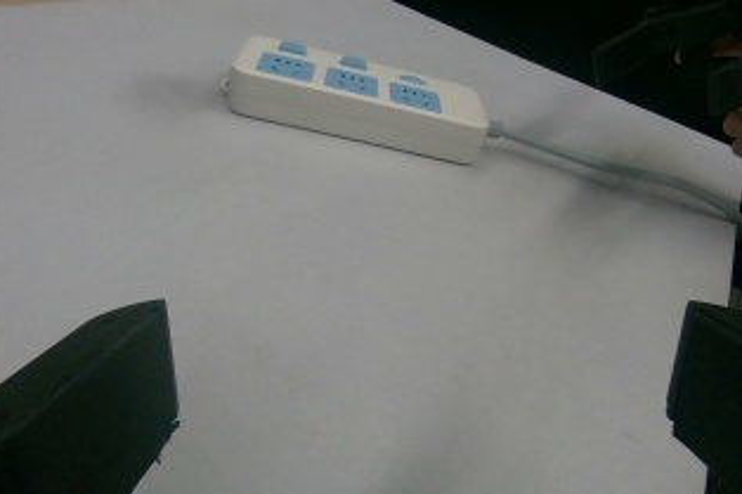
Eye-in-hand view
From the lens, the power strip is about 12.0 in away.
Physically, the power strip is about 6.4 in in length.
